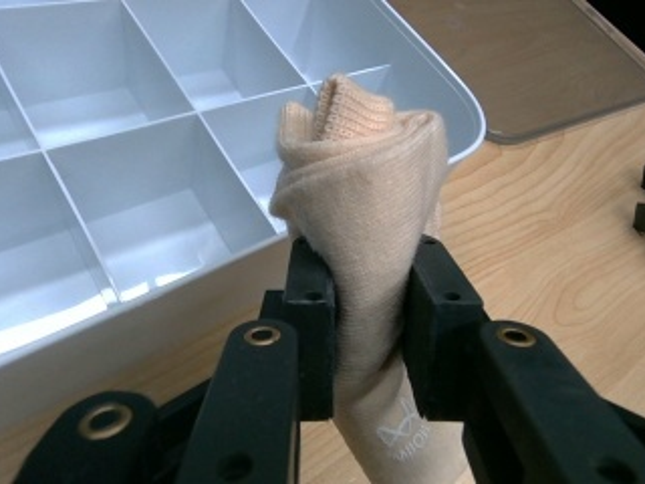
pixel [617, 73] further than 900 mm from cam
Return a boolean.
false
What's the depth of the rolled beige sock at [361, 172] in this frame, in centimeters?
7.8
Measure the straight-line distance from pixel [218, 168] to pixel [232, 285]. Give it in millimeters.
59
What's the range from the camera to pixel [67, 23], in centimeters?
20.4
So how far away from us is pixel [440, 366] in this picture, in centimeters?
7.7
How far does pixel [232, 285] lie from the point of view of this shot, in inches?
6.3
